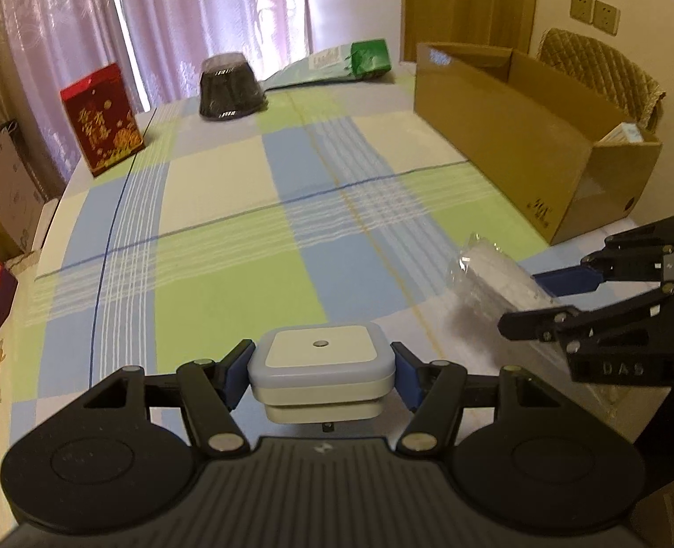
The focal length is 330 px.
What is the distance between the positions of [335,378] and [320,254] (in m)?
0.195

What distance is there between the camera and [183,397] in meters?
0.077

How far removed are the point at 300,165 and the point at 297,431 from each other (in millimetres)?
315

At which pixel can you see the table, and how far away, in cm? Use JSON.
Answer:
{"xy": [225, 233], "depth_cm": 32.6}

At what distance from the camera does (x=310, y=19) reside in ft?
3.706

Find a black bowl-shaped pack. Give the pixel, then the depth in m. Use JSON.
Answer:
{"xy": [231, 91], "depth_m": 0.477}

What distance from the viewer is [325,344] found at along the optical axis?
13.8 cm

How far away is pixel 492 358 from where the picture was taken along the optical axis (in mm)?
231

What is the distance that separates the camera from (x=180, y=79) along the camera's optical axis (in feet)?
3.843

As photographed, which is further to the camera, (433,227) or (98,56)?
(98,56)

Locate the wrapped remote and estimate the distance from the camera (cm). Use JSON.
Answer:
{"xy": [495, 277], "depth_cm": 18.6}

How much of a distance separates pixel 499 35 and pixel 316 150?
792mm

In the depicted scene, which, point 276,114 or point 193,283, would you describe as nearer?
point 193,283

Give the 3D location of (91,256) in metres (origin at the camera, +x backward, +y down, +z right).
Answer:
(-0.310, -0.019, -0.287)

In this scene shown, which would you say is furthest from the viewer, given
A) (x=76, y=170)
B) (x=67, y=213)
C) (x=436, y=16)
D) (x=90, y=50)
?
(x=90, y=50)

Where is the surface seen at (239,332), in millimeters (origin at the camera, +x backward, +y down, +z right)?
(-253, 47, -78)

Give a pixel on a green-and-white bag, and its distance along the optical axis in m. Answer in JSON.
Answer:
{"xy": [340, 64], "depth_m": 0.567}

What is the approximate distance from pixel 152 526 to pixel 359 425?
0.600ft

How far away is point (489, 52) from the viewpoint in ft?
1.396

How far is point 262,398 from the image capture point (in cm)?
12.0

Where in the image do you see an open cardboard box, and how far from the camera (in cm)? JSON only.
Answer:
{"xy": [521, 135], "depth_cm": 28.9}

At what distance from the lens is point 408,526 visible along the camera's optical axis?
0.130 feet

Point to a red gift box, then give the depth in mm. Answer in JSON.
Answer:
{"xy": [103, 122], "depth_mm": 373}
